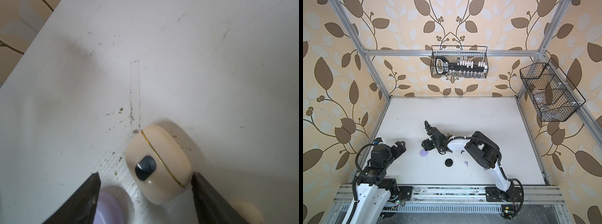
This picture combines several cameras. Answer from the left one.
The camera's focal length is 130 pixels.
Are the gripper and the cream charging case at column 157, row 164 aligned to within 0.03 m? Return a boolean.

True

